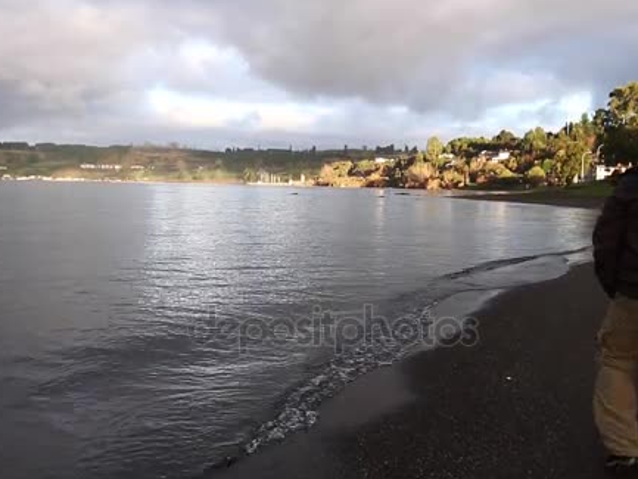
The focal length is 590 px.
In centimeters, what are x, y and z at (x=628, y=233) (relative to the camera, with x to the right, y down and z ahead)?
(266, -5, 497)

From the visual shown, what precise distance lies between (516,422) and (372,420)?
5.68ft

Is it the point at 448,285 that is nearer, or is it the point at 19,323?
the point at 19,323

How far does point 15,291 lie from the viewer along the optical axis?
18.9 metres

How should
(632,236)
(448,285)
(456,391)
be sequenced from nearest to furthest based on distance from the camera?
(632,236), (456,391), (448,285)

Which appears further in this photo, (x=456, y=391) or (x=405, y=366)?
(x=405, y=366)

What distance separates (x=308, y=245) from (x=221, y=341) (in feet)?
69.3

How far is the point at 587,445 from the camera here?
606 centimetres

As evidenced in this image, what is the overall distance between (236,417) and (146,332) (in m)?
6.09

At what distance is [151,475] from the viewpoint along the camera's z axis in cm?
639

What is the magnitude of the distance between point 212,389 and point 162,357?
2.50 metres

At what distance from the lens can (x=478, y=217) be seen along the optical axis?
61.9m

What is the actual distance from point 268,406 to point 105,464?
242 centimetres

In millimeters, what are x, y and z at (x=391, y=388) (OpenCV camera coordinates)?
(1068, 2201, 8649)

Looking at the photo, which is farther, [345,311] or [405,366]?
[345,311]

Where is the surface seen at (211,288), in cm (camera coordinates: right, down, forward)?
(-354, 160, 1941)

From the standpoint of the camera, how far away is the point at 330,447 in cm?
655

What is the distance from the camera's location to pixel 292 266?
24.7 metres

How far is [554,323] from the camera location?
12436 mm

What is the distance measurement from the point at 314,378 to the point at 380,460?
3.49 m

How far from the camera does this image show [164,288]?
64.0ft

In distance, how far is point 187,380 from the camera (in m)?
9.81

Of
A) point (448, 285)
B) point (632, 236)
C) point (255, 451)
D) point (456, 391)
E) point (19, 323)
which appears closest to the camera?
point (632, 236)
